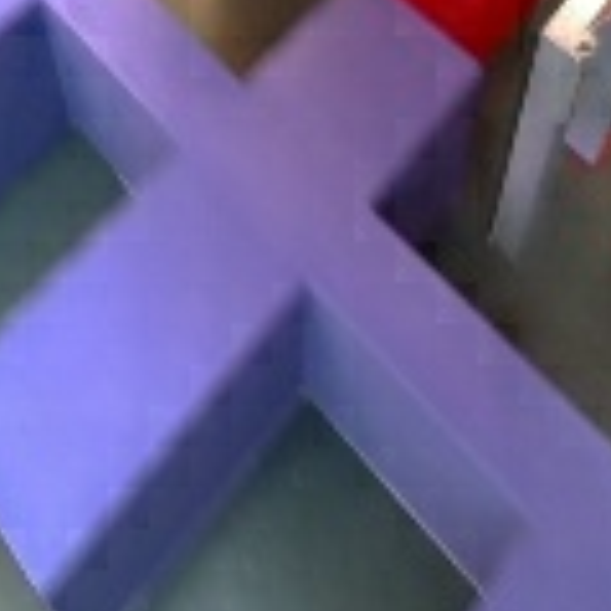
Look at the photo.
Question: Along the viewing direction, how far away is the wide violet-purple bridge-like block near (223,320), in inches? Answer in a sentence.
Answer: The distance between the lens and the wide violet-purple bridge-like block near (223,320) is 5.0in.

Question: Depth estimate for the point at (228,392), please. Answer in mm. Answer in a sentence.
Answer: The point at (228,392) has a depth from the camera of 126mm.

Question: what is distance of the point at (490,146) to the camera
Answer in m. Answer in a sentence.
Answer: Relative to the camera, the point at (490,146) sits at a depth of 0.178m.

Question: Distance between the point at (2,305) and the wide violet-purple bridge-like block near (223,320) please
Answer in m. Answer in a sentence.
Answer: In the real scene, the point at (2,305) and the wide violet-purple bridge-like block near (223,320) are separated by 0.060m, point to point.

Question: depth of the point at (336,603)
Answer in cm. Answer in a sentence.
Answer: The camera sees the point at (336,603) at a depth of 14.0cm.

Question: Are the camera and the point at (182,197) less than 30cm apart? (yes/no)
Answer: Yes.

